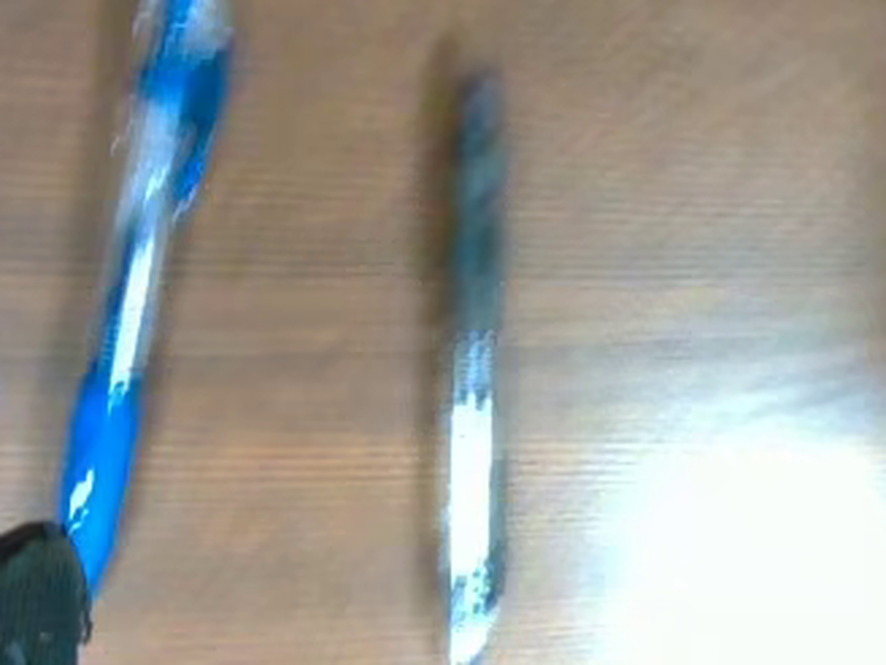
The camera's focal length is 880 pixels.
Turning the image 90 degrees clockwise, in which half would the blue pen located at (185,6) land, bottom or top? top
When a scanner sweeps this picture from top to bottom, does it reach the blue pen located at (185,6) earlier than the dark grey pen located at (479,150)? yes
If this image had been mistakenly mirrored left-to-right, on which side of the blue pen located at (185,6) would the dark grey pen located at (479,150) appear, left or right? left
Scanning the photo from top to bottom, which of the dark grey pen located at (479,150) or the blue pen located at (185,6) would you reach last? the dark grey pen
